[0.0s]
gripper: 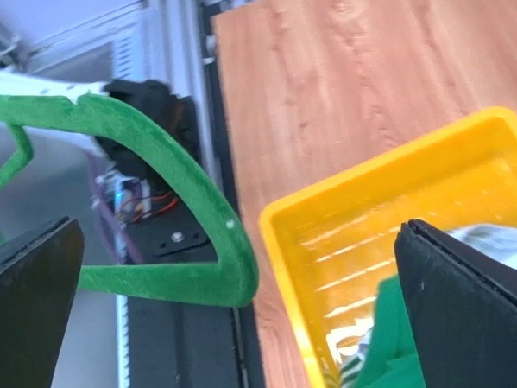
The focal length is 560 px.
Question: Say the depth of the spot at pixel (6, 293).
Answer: 0.102 m

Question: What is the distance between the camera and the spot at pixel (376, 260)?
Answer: 0.538 m

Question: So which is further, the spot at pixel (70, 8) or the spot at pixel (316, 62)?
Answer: The spot at pixel (70, 8)

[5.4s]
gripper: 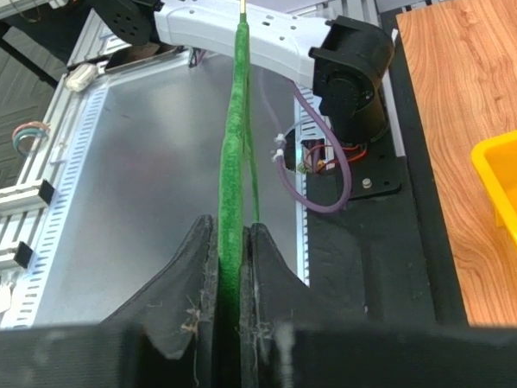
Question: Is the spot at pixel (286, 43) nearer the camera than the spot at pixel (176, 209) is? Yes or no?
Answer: Yes

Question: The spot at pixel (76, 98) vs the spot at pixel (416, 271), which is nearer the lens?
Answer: The spot at pixel (416, 271)

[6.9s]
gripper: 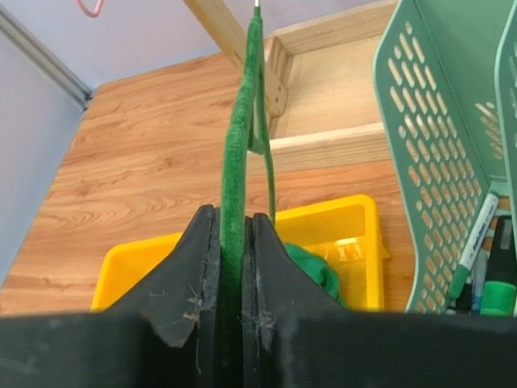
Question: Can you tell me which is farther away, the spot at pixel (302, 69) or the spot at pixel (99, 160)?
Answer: The spot at pixel (99, 160)

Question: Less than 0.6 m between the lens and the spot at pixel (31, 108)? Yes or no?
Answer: No

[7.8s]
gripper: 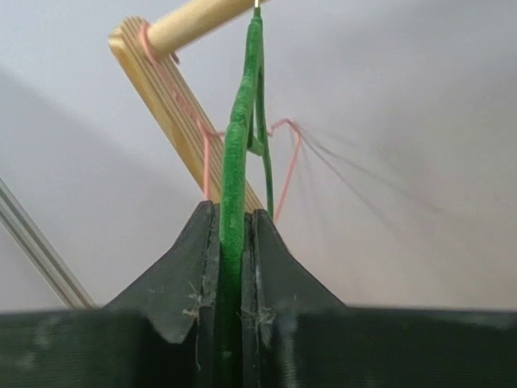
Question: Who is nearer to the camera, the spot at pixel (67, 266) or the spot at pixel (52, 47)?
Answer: The spot at pixel (52, 47)

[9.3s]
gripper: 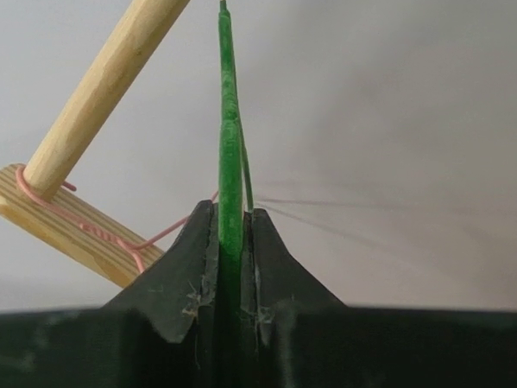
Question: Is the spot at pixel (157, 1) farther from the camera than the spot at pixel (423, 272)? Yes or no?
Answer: No

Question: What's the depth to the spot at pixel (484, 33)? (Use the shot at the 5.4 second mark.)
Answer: 0.719 m

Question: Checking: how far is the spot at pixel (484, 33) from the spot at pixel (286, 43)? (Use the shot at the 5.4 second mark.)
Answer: 0.303 m

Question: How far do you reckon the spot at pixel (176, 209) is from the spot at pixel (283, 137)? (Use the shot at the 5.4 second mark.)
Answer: 0.167 m

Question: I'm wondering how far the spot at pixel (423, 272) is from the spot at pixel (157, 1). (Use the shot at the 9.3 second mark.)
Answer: 0.479 m

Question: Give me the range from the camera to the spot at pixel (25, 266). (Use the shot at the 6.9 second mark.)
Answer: 0.932 m

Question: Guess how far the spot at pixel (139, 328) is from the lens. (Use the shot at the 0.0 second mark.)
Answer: 0.591 m

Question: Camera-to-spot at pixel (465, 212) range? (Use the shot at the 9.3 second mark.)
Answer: 0.622 m

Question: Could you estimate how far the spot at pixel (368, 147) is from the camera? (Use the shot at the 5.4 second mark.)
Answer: 0.655 m

